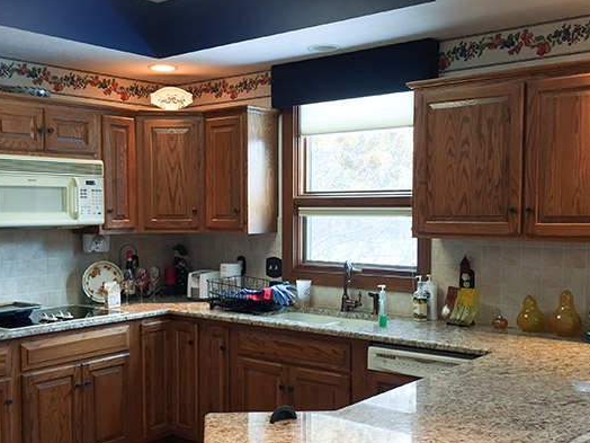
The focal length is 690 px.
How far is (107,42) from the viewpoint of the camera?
3.73m

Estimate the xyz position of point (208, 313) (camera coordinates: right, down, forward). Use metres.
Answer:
(-0.50, 0.54, 3.96)

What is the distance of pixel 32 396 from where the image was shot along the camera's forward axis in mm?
3447

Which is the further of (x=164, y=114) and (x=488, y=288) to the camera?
(x=164, y=114)

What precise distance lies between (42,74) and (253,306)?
1.90m

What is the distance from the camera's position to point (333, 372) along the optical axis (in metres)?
3.48

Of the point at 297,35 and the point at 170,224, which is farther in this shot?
the point at 170,224

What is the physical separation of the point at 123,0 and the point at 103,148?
2.84 feet

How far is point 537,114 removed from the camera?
313cm

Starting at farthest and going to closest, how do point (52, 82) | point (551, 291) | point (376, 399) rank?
point (52, 82) → point (551, 291) → point (376, 399)

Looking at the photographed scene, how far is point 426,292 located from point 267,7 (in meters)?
1.69

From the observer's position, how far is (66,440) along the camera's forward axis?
3.60 m

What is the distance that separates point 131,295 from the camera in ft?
14.8

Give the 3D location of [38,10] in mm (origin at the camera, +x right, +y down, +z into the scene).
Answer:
(-1264, -1038, 3380)

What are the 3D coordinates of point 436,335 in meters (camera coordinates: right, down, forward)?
(0.67, 0.54, 3.29)

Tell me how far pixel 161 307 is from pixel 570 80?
2569 mm

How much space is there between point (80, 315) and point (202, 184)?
1.11 m

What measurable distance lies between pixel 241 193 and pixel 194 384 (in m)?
1.20

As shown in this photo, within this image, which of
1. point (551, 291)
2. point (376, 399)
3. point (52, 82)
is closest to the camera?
point (376, 399)

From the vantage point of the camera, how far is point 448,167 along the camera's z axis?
11.1ft

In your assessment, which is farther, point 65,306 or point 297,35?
point 65,306

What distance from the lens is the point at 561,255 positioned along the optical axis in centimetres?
339

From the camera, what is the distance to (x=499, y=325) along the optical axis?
11.3ft
